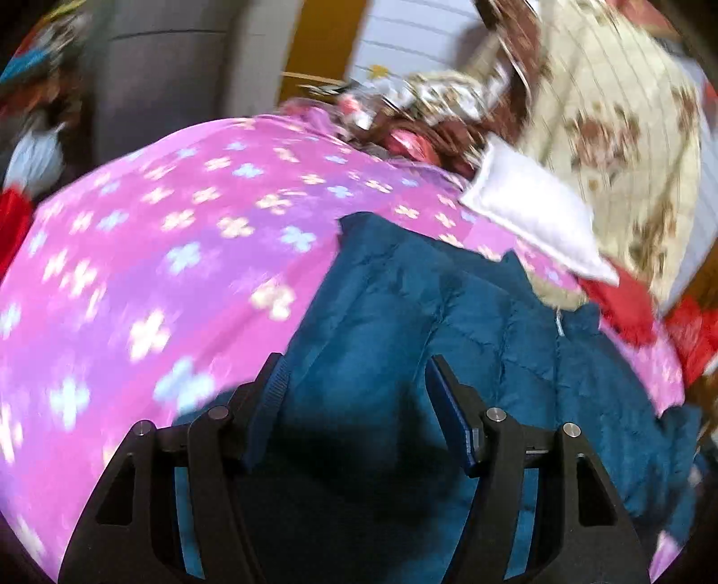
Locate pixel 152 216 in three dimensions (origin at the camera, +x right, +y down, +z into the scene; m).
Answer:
(-0.247, -0.095, 0.261)

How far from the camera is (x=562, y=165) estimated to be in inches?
24.20

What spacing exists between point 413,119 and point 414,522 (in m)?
0.830

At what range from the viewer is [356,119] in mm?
692

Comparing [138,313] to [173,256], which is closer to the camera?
[138,313]

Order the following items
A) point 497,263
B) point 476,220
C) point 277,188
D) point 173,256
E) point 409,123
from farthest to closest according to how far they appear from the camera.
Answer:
point 409,123 > point 476,220 > point 277,188 > point 497,263 > point 173,256

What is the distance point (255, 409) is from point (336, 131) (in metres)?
0.755

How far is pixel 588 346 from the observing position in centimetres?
25.8

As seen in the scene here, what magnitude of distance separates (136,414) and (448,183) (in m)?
0.692

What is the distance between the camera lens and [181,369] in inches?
6.30

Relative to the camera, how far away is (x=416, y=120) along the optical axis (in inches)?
25.81

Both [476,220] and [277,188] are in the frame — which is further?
[476,220]

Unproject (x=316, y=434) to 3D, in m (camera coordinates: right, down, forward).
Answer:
(-0.019, 0.067, 0.120)

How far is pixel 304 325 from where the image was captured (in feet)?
0.552

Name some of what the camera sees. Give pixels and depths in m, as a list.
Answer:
- pink flowered blanket (171,251): 0.233 m

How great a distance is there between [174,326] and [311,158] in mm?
413

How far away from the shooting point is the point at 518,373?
0.583 feet

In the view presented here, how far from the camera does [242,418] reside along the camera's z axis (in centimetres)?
7.3
